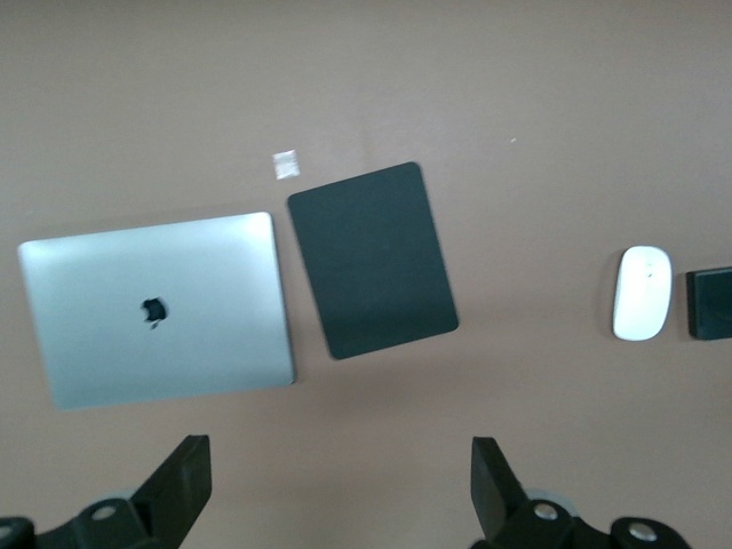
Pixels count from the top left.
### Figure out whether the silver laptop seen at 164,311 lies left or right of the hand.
left

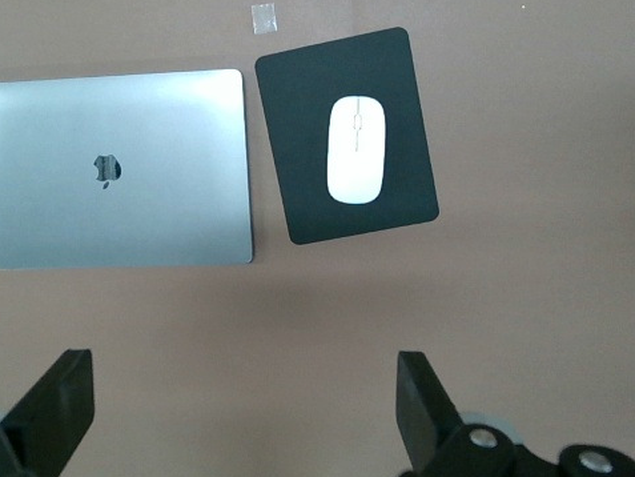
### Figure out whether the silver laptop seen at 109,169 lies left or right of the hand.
left

